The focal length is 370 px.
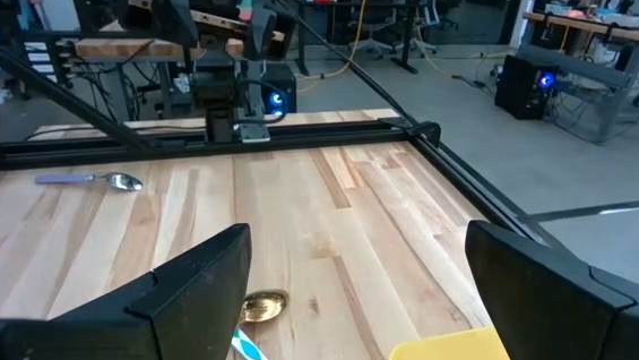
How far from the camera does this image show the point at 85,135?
2.324 ft

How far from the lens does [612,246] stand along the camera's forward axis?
1839mm

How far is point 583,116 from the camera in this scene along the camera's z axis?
3256 millimetres

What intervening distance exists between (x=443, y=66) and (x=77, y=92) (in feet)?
14.212

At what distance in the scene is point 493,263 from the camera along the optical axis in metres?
0.100

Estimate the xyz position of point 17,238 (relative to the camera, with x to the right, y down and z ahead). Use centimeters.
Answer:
(-37.1, 7.2, 46.3)

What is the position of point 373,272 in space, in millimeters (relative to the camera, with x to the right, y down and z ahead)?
(64, 107, 428)

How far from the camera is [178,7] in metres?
0.361

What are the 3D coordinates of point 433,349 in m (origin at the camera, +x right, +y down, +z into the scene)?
(0.088, 0.130, 0.278)

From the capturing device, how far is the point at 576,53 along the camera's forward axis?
3246 mm

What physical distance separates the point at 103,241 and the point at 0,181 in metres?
0.257

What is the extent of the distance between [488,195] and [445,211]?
0.254ft

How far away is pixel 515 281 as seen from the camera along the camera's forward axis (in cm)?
8.9

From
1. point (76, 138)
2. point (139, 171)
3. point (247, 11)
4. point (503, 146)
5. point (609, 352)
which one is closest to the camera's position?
point (609, 352)

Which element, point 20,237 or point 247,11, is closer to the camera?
point 247,11

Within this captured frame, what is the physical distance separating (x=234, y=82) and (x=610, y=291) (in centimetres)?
60.2

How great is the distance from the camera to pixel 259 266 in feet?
1.417

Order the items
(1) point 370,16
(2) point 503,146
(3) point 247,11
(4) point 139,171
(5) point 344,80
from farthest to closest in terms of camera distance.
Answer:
1. (1) point 370,16
2. (5) point 344,80
3. (2) point 503,146
4. (4) point 139,171
5. (3) point 247,11

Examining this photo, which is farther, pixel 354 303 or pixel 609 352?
pixel 354 303

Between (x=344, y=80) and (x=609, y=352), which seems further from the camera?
(x=344, y=80)

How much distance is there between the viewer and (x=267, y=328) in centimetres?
36.0

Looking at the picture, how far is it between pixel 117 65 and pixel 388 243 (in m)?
1.524

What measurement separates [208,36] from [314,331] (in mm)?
340
